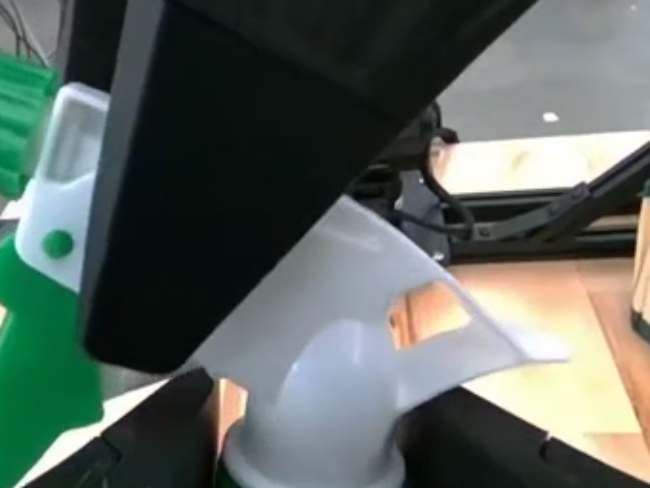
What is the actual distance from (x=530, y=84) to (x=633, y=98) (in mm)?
363

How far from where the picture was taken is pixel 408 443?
0.304 feet

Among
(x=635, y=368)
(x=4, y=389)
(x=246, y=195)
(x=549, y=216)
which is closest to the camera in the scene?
(x=246, y=195)

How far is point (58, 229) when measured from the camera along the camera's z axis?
0.07 meters

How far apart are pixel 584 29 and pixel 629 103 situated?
2.181 feet

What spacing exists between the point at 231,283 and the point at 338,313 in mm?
16

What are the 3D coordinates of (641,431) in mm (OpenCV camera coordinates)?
(201, 121, 413)

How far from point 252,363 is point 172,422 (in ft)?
0.04

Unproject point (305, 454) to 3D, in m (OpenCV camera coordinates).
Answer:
(-0.003, 0.027, 0.078)

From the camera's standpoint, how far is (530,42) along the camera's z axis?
9.365ft

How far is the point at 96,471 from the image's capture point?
0.06m

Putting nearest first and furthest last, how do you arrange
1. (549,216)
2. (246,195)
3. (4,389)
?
1. (246,195)
2. (4,389)
3. (549,216)

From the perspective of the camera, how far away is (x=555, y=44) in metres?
2.82

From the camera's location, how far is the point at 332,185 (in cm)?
6.4

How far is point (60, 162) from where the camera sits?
0.232 feet

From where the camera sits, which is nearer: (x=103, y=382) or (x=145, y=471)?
(x=145, y=471)

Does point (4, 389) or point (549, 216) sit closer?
point (4, 389)

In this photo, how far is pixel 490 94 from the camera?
2541 millimetres

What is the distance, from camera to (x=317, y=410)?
7.7 cm

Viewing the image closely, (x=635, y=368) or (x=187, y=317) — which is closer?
(x=187, y=317)

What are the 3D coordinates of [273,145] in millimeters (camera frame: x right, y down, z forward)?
(-5, -9, 60)

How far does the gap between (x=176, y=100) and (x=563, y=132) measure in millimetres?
2414

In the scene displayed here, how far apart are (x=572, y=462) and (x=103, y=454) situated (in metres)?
0.05
